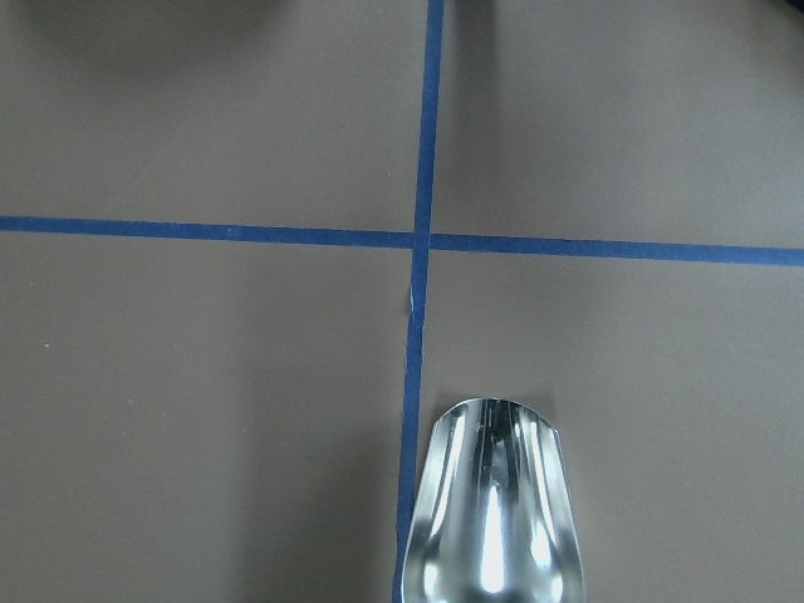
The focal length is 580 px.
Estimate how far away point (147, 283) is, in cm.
37.4
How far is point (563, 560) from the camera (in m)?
0.32
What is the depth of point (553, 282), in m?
0.35
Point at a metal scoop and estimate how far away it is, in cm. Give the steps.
Pixel: (496, 504)
Opposite edges: (416, 500), (569, 500)
Apparent size = 569 − 416 = 153 px
Physical size ≈ 8.6 cm
Distance from the camera = focal length × physical size / apparent size = 580 × 8.6 / 153 = 32.6 cm
